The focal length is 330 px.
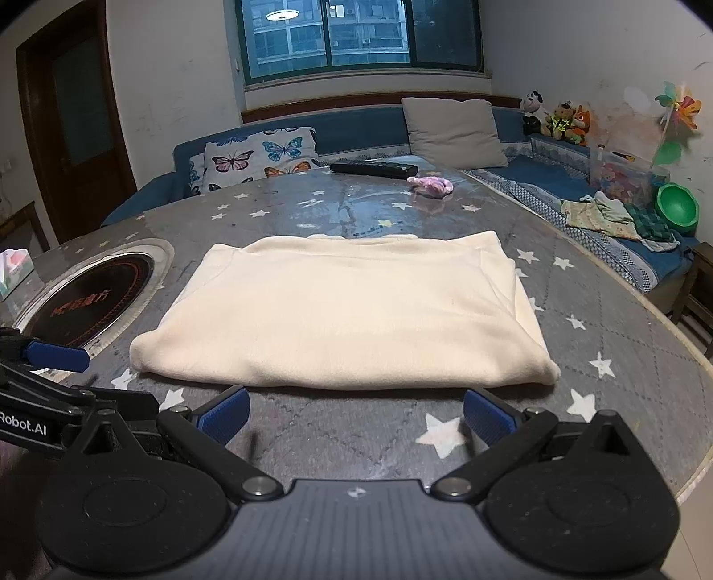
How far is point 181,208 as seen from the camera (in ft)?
1.770

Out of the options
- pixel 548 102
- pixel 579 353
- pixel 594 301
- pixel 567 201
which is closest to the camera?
pixel 579 353

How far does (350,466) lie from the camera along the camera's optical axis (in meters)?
0.146

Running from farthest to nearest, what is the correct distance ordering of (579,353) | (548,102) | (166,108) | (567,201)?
(548,102), (166,108), (567,201), (579,353)

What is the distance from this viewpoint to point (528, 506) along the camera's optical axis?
45 mm

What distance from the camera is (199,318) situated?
21.0 centimetres

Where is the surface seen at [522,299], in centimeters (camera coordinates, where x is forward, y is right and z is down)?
(21.4, 11.7, -0.6)

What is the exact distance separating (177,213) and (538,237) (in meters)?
0.567

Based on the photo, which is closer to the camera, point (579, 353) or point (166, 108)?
point (579, 353)

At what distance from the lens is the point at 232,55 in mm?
1521

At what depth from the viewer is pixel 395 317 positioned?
0.193 m

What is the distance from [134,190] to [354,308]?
2240mm

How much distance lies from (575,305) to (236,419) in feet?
0.813

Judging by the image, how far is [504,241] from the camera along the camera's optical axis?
0.313 metres

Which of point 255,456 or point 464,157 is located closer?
point 255,456

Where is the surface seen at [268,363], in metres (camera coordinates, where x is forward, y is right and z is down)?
(0.182, -0.050, 0.031)

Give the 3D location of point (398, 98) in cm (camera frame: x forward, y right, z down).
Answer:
(193.9, 28.4, -144.1)

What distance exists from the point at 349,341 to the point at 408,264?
3.47 inches

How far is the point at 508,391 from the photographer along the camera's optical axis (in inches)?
6.64

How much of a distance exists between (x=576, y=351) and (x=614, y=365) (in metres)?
0.031

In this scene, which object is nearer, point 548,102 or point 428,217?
point 428,217

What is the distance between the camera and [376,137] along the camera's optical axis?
5.702 ft

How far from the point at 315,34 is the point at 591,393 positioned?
113.28 inches
